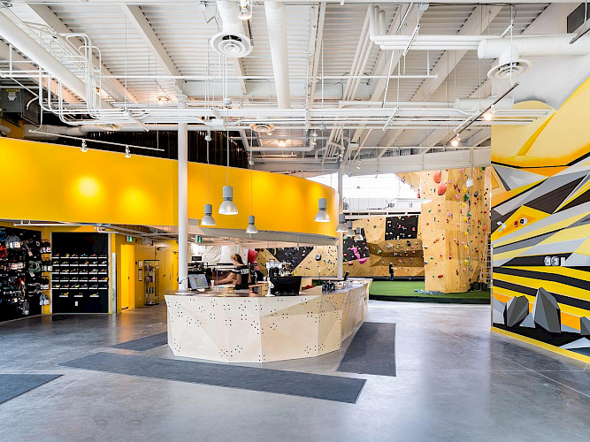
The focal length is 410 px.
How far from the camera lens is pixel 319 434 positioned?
11.8ft

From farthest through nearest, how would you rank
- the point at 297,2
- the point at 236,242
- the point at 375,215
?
1. the point at 375,215
2. the point at 236,242
3. the point at 297,2

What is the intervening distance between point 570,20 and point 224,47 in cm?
589

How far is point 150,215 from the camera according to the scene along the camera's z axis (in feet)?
31.2

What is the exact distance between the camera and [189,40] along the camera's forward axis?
25.1 feet

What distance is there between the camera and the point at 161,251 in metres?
15.2

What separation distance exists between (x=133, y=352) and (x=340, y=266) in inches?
324

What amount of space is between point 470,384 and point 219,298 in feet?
11.7

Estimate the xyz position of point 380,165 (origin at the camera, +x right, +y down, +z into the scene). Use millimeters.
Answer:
(2984, -1919, 14325)

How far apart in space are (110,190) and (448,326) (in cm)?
811

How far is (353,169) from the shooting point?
572 inches

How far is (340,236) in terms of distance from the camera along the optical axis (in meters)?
14.0

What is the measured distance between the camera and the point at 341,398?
14.8ft

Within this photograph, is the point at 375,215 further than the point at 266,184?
Yes

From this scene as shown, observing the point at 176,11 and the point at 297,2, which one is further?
the point at 176,11

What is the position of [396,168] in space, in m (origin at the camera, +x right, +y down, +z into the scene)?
(3.50, -1.81, 14.17)

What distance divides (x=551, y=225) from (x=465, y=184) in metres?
9.71

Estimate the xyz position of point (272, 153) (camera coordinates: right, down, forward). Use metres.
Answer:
(-0.91, -2.67, 16.31)

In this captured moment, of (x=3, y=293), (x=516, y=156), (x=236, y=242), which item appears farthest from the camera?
(x=236, y=242)

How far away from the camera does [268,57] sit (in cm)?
833

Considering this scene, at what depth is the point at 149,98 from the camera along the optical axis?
410 inches

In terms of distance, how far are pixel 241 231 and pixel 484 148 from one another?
25.7 feet

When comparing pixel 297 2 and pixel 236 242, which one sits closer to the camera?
pixel 297 2
